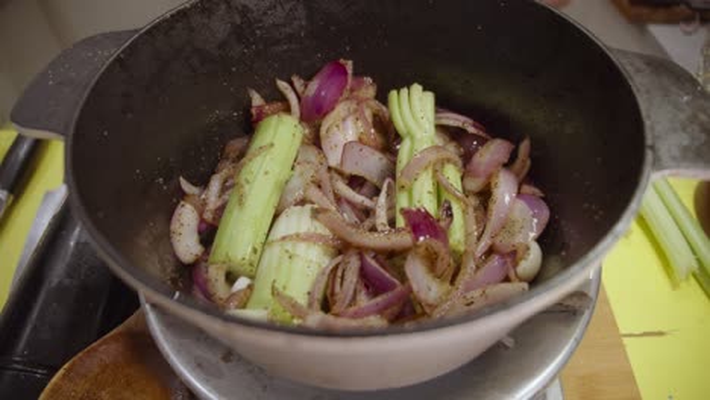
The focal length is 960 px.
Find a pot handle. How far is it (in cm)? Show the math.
Pixel: (64, 87)
Opposite edges: (21, 134), (120, 31)
Span in the image = sqrt((120 - 21)**2 + (134 - 31)**2) = 143 px
Physical span ~ 7.1 cm
Depth = focal length * physical span / span in the image = 960 * 7.1 / 143 = 47.7 cm
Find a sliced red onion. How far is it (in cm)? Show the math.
Pixel: (363, 235)
Opposite edges: (316, 218), (410, 247)
Span in the image = sqrt((410 - 316)**2 + (247 - 218)**2) = 98 px
Physical span ~ 4.9 cm
Depth = focal length * physical span / span in the image = 960 * 4.9 / 98 = 48.0 cm
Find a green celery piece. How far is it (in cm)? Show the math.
Pixel: (257, 194)
Opposite edges: (229, 270), (285, 115)
Span in the image = sqrt((285 - 229)**2 + (270 - 115)**2) = 165 px
Physical span ~ 8.8 cm
Depth = focal length * physical span / span in the image = 960 * 8.8 / 165 = 51.2 cm
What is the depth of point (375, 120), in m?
0.563
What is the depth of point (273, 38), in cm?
54.2
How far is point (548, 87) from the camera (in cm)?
51.8
